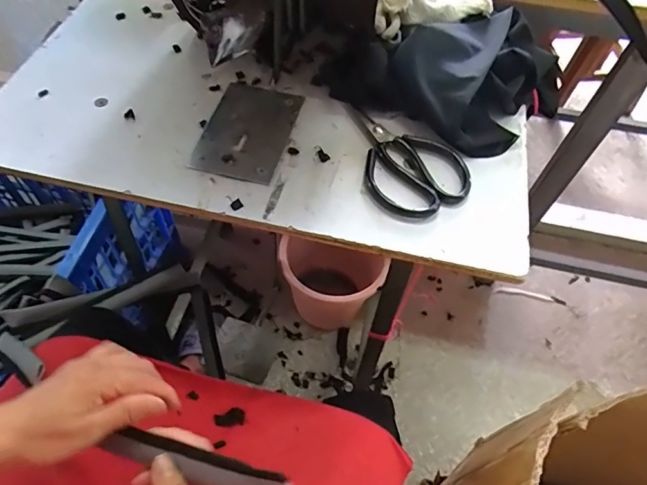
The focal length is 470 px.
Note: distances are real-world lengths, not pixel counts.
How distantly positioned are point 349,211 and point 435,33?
235 mm

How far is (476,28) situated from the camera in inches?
21.52

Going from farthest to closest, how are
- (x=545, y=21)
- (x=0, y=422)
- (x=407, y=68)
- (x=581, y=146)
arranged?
(x=581, y=146) → (x=545, y=21) → (x=407, y=68) → (x=0, y=422)

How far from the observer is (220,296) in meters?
1.137

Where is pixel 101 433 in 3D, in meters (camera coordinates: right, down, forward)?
(-0.170, 0.146, 0.349)

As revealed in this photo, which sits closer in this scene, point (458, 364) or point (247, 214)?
point (247, 214)

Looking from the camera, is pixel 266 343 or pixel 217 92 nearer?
pixel 217 92

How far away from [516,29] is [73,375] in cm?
57.4

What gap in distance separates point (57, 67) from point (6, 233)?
0.647m

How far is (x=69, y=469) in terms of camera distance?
432mm

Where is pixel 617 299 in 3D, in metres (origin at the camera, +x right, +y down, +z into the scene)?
(0.722, 0.140, 1.174)

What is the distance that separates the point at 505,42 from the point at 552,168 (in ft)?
1.262

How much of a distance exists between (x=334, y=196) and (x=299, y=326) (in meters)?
0.680

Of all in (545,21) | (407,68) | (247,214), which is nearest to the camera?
(247,214)

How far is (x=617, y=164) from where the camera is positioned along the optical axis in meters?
1.450

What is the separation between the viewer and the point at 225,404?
0.547m

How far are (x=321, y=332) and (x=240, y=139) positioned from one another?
691 millimetres

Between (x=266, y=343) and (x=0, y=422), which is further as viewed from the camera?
(x=266, y=343)

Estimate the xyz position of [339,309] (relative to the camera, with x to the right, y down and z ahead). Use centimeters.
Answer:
(3.3, 14.1, 98.1)

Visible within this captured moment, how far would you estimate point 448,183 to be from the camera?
0.487m

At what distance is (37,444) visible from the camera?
333 millimetres

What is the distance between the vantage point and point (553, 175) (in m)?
0.853

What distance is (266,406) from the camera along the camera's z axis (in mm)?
549
